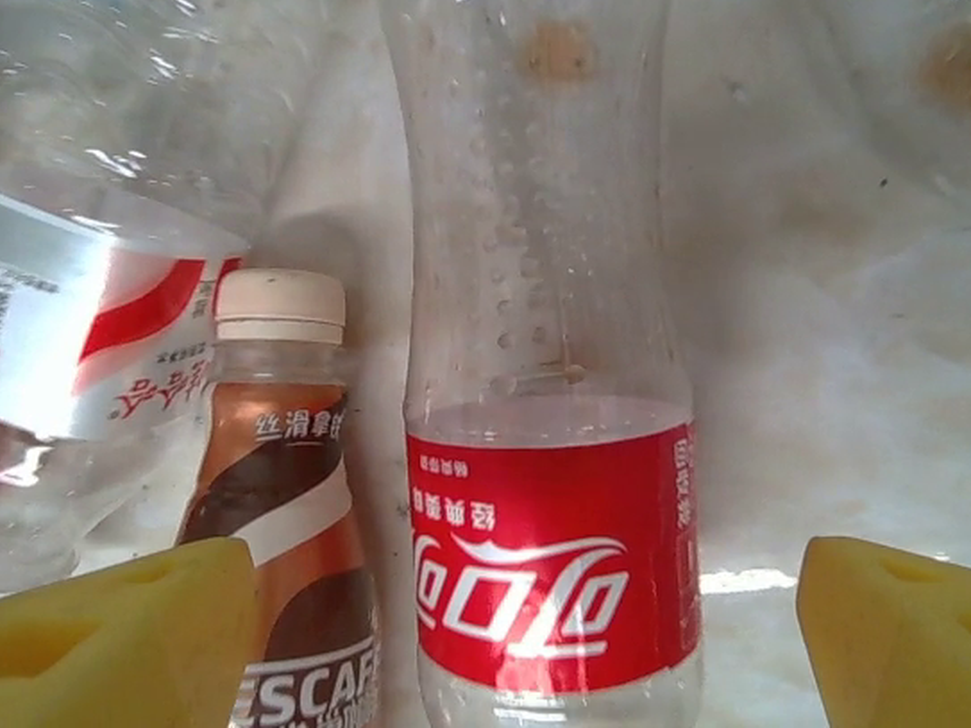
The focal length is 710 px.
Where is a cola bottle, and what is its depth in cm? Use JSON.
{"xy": [558, 567], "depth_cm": 12.6}
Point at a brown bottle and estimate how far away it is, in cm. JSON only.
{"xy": [297, 585], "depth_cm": 16.1}
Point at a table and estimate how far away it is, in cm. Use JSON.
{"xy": [878, 371], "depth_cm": 16.8}
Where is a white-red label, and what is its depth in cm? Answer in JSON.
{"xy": [59, 353], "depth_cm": 15.3}
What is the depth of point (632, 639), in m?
0.127
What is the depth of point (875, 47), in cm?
16.5
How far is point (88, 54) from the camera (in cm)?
21.4
